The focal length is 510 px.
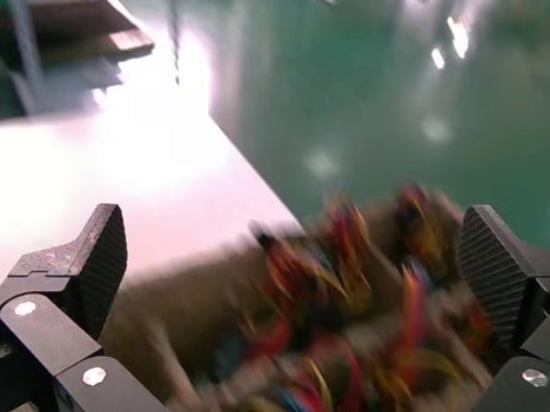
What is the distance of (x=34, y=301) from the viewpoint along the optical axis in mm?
99

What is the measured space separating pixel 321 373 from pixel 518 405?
0.322 meters

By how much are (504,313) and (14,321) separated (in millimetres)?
106

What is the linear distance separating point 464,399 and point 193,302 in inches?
8.33

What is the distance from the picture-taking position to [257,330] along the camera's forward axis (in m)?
0.438

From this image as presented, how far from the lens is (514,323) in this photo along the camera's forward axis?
11.9 centimetres

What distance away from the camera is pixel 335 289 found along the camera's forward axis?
16.57 inches

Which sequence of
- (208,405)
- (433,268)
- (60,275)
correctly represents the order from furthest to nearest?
1. (433,268)
2. (208,405)
3. (60,275)

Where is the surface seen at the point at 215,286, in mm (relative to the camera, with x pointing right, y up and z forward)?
(-48, -64, 408)

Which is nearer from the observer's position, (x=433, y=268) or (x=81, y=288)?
(x=81, y=288)

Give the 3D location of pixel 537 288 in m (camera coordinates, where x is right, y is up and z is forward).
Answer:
(0.056, -0.018, 0.111)

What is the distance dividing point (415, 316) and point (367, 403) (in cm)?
7.5

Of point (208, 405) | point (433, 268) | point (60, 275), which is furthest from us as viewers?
point (433, 268)

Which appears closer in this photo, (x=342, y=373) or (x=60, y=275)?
(x=60, y=275)

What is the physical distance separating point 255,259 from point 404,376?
0.142m

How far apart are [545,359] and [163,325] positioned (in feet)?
1.129

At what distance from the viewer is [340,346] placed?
1.319 feet

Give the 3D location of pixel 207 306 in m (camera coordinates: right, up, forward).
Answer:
(-0.055, -0.081, 0.413)

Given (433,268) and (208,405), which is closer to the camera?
(208,405)

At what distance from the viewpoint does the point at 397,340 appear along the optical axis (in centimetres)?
39.7

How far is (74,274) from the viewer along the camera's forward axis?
11.0 centimetres

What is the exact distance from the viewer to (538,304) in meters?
0.111

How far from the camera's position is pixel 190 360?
43.4 centimetres
